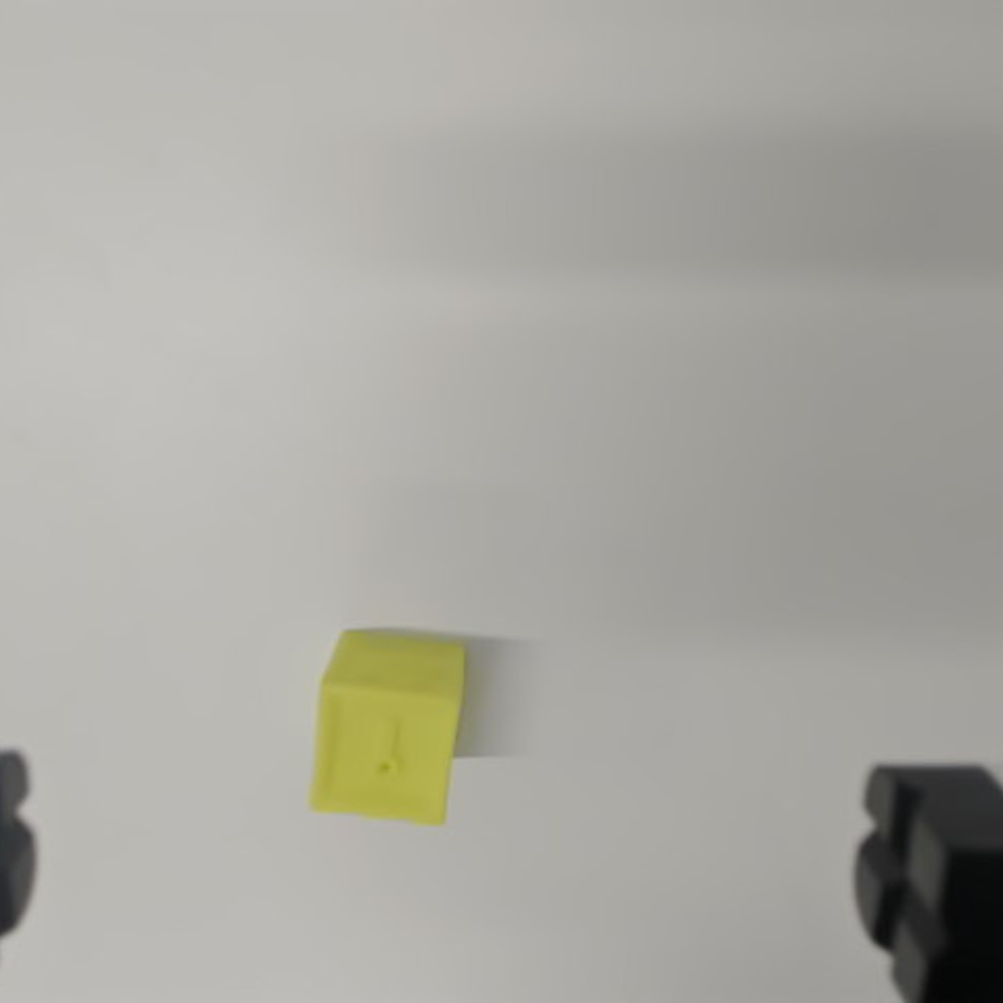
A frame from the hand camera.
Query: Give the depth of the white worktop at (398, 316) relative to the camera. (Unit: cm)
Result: 41.6 centimetres, roughly.
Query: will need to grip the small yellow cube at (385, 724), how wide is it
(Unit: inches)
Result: Around 2.2 inches, I'd say.
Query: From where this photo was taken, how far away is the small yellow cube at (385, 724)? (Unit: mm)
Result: It's roughly 407 millimetres from the lens.
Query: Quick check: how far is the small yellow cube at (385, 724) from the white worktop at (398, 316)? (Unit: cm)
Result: Roughly 15.9 centimetres.
